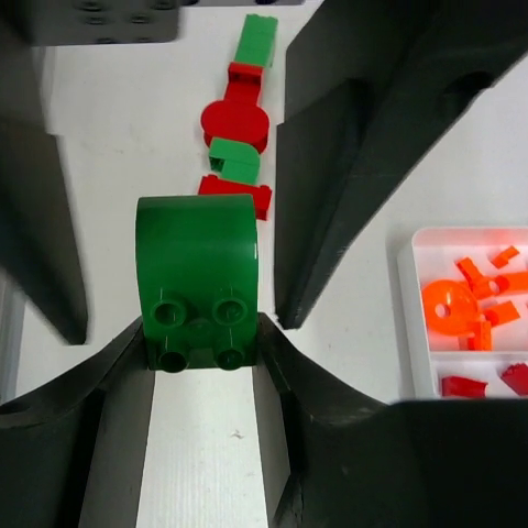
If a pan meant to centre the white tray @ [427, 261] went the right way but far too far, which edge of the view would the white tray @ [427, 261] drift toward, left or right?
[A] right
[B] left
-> [B] left
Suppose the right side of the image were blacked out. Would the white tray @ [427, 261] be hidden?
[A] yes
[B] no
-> [A] yes
